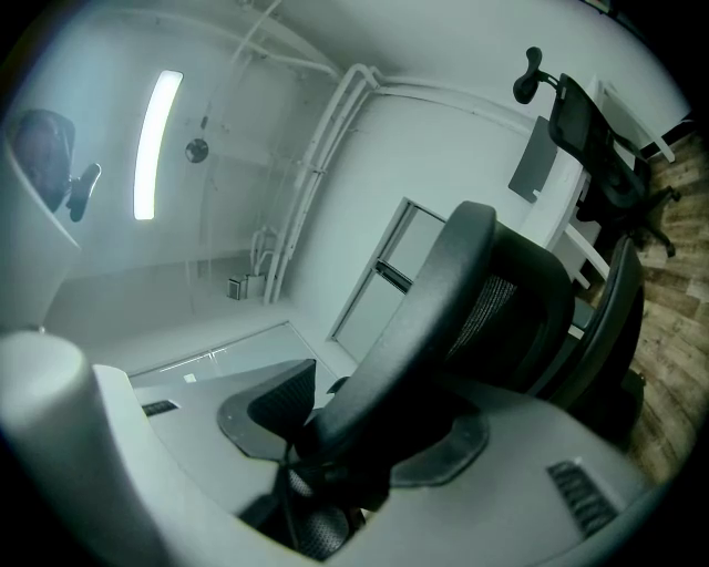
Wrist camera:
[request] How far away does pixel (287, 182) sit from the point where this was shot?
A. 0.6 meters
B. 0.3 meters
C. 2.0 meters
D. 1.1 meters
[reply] C. 2.0 meters
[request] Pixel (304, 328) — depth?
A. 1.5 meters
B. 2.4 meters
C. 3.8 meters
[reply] B. 2.4 meters
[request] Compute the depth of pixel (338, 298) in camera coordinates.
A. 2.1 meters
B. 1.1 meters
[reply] A. 2.1 meters
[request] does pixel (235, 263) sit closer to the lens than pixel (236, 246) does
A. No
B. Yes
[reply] A. No
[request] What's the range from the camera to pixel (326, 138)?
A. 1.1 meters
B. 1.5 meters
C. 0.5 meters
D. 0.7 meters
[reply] B. 1.5 meters
